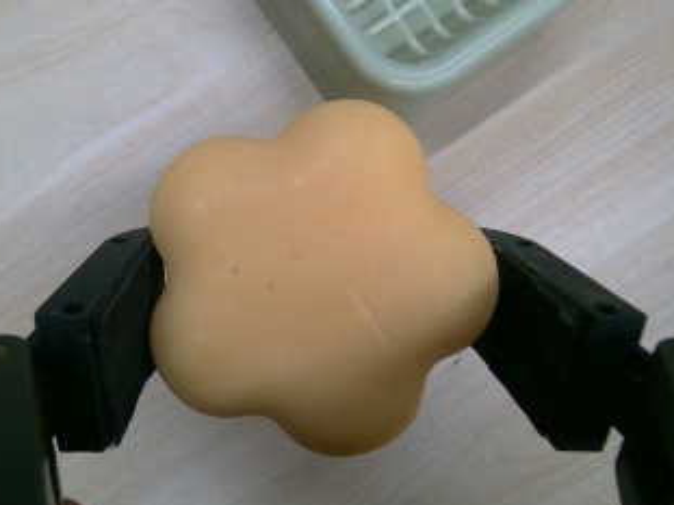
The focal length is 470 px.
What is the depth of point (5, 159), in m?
0.150
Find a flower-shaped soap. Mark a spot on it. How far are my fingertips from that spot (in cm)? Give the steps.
Where the fingertips would meet: pixel (328, 268), depth ≈ 11.2 cm
Flower-shaped soap: pixel (332, 287), depth ≈ 7.8 cm
Forward = object depth − fingertip depth = 7.8 − 11.2 = -3.4 cm
Right of the fingertips ≈ -0.2 cm
Down from the fingertips ≈ 0.2 cm
Total distance = √(forward² + right² + down²) = √((-3.4)² + (-0.2)² + 0.2²) = 3.4 cm
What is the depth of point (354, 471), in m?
0.154
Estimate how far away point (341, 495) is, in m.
0.154
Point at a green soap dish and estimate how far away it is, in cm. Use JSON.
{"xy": [341, 42], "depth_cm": 12.3}
